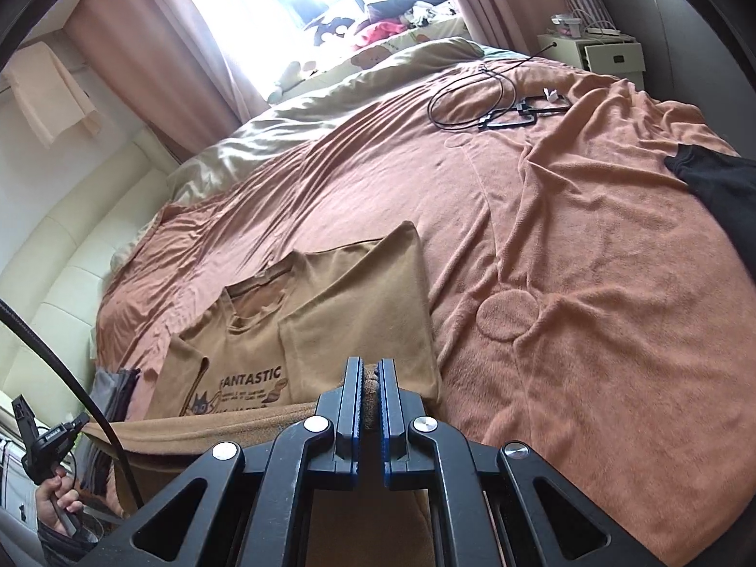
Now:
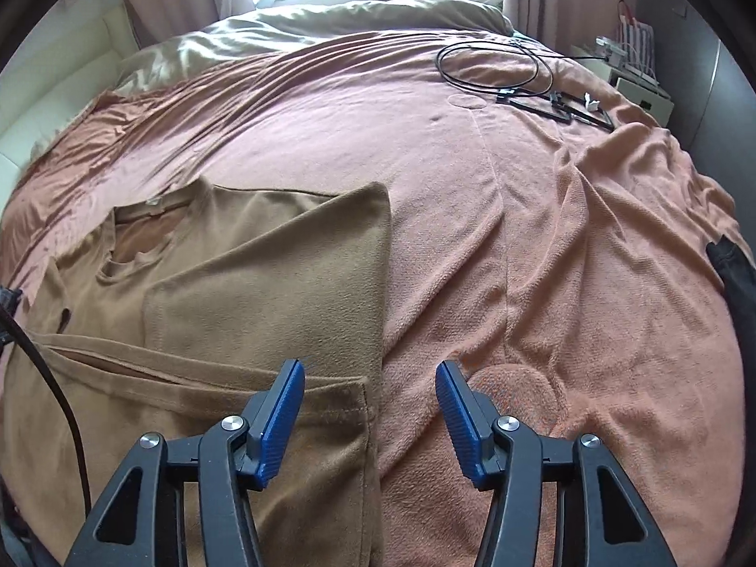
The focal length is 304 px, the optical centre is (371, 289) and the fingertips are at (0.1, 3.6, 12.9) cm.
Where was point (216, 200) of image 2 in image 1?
[310, 262]
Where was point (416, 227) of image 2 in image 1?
[438, 239]
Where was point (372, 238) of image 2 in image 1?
[411, 251]
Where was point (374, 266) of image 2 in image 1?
[416, 265]
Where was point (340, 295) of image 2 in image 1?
[399, 284]
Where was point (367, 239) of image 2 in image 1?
[408, 252]
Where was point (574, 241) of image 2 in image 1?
[531, 209]
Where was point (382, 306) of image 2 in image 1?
[424, 284]
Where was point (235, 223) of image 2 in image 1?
[328, 270]
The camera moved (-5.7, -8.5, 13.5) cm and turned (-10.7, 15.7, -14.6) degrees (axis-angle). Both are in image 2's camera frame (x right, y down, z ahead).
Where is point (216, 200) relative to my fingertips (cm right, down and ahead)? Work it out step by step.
Match in image 1: (310, 262)
Lens distortion: too large to triangulate
Depth by eye: about 24.6 cm
Right of the camera: about -14.4 cm
Down from the camera: about -8.2 cm
Offset = (right, down, depth) - fingertips = (-14.4, -8.2, 24.6) - (0.1, 3.6, 12.9) = (-14.5, -11.8, 11.7) cm
Is that point where the fingertips would close? no
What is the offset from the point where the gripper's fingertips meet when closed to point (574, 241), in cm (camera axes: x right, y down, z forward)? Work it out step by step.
Match in image 1: (531, 209)
Lens distortion: too large to triangulate
Depth by eye: about 19.1 cm
Right of the camera: about 15.4 cm
Down from the camera: about -3.6 cm
Offset = (right, down, depth) - fingertips = (15.4, -3.6, 19.1) - (0.1, 3.6, 12.9) = (15.3, -7.2, 6.2) cm
Is that point where the fingertips would close? no
